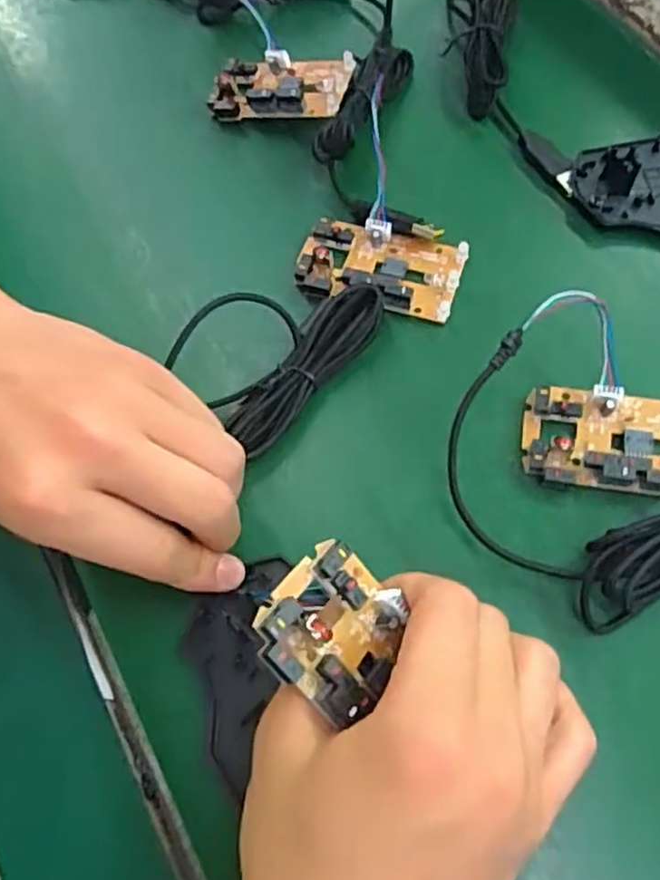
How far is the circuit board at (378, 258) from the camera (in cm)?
33.2
